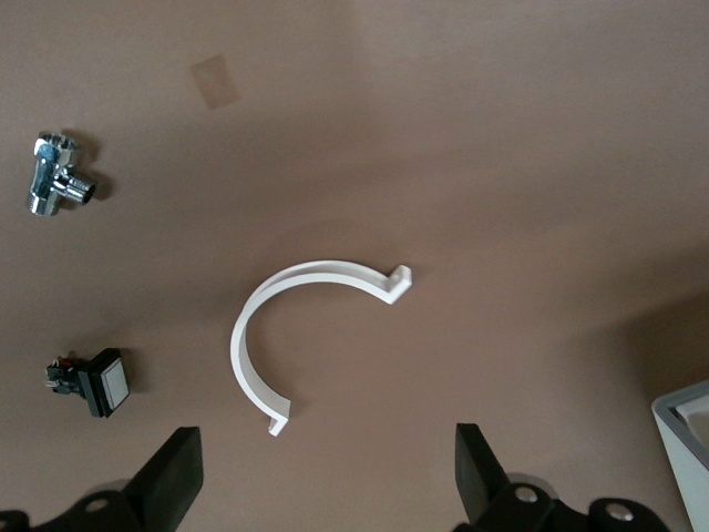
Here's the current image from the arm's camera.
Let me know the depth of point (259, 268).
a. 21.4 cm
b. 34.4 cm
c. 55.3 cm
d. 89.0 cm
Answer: b
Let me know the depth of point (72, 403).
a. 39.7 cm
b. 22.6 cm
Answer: a
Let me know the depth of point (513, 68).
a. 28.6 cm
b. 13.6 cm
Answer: a
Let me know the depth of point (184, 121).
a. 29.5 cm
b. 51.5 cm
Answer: a
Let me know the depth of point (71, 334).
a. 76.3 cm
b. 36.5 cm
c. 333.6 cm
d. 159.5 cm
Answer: b
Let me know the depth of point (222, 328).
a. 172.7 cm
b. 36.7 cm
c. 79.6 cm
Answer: b
